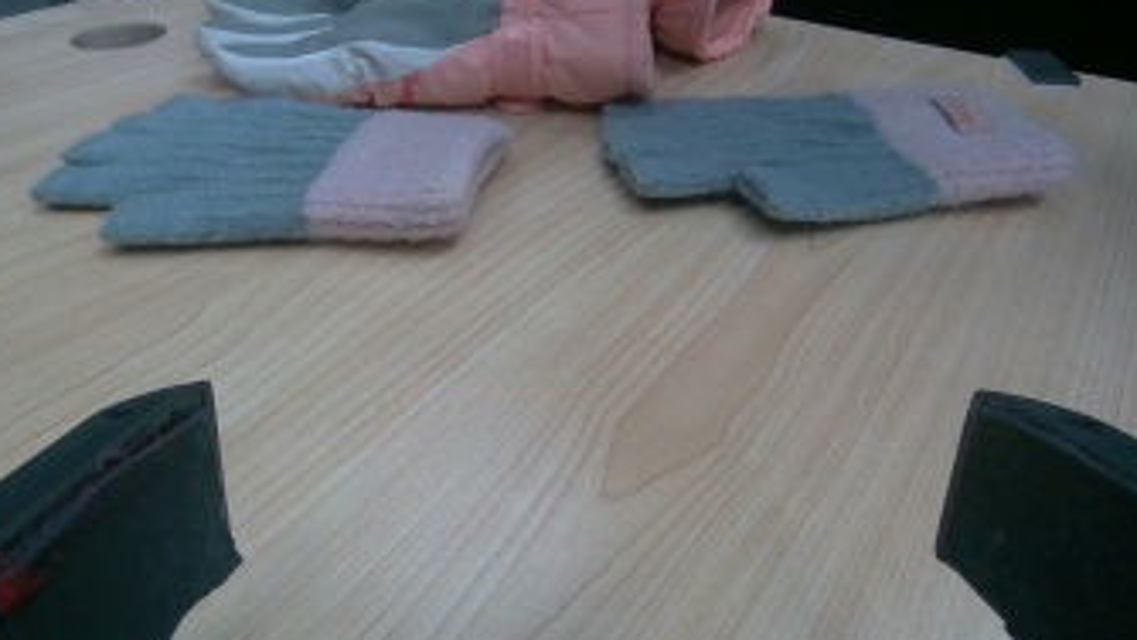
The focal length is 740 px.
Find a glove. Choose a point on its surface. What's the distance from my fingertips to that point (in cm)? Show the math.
Where the fingertips would meet: at (577, 437), depth ≈ 11.4 cm
Glove: at (216, 171), depth ≈ 25.7 cm
Forward = object depth - fingertip depth = 25.7 - 11.4 = 14.3 cm
Right of the fingertips ≈ -11.4 cm
Down from the fingertips ≈ -8.3 cm
Straight-line distance = sqrt(forward^2 + right^2 + down^2) = sqrt(14.3^2 + (-11.4)^2 + (-8.3)^2) = 20.1 cm
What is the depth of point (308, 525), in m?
0.156
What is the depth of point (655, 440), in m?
0.175
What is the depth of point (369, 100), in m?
0.319
